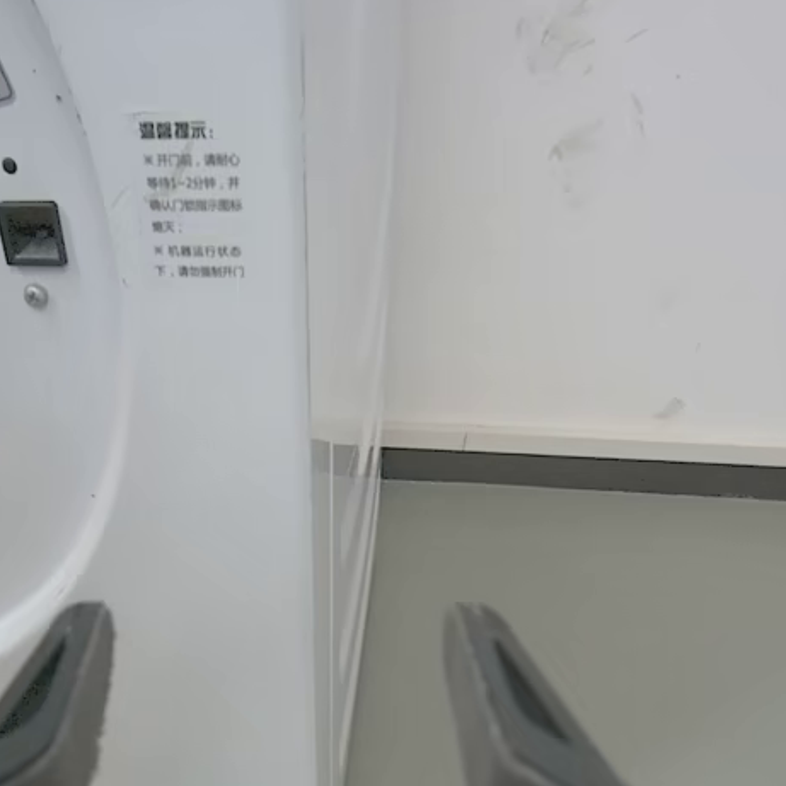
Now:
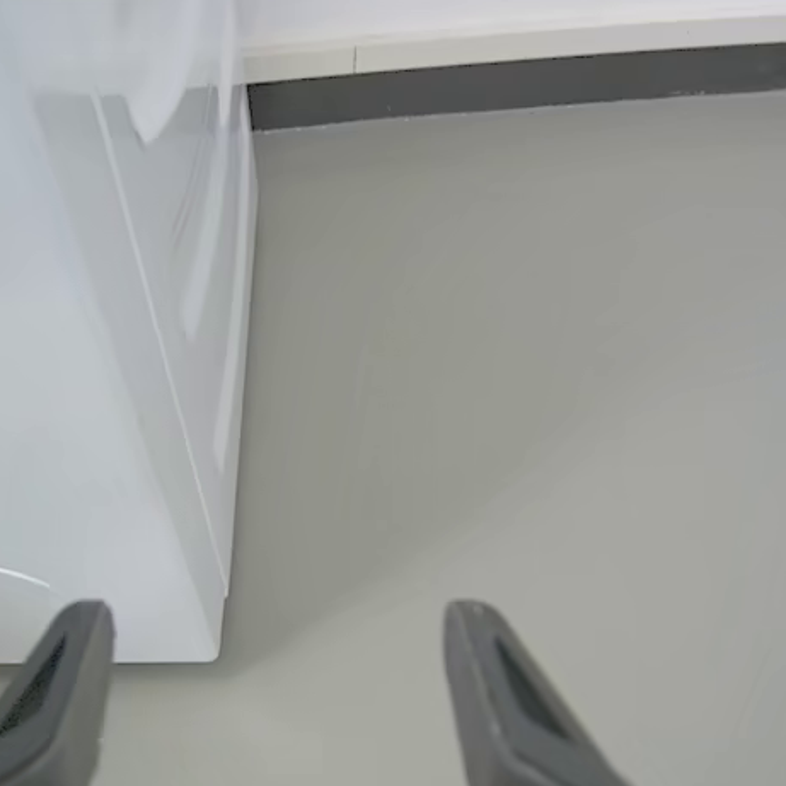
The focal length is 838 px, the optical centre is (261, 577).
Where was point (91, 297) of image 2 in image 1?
[311, 678]
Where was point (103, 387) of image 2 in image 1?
[301, 730]
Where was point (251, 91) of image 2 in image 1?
[382, 452]
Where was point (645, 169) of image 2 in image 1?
[701, 555]
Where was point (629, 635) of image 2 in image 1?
out of view
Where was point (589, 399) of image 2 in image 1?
[648, 747]
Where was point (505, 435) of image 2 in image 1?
hidden
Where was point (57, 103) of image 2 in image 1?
[318, 572]
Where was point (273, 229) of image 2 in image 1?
[389, 564]
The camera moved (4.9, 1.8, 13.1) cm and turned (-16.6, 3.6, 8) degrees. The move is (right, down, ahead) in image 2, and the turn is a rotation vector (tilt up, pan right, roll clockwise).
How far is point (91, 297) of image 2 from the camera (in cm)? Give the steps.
In image 1: (311, 678)
Lens distortion: small
Corrected for the turn = (311, 678) rotated by (16.6, -3.6, -8) degrees = (255, 430)
Shift in x = 255 − 91 = 164 px
Pixels from centre = 255 − 261 = -6 px
Depth = (focal length × move right − pixels from centre × move ahead) / shift = (838 × 4.9 − (-6) × 13.1) / 164 = (4106.2 − (-78.6)) / 164 = 4184.8 / 164 = 25.5 cm
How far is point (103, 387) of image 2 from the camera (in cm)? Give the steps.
In image 1: (301, 730)
Lens distortion: small
Corrected for the turn = (301, 730) rotated by (16.6, -3.6, -8) degrees = (252, 483)
Shift in x = 252 − 103 = 149 px
Pixels from centre = 252 − 261 = -9 px
Depth = (focal length × move right − pixels from centre × move ahead) / shift = (838 × 4.9 − (-9) × 13.1) / 149 = (4106.2 − (-117.9)) / 149 = 4224.1 / 149 = 28.3 cm
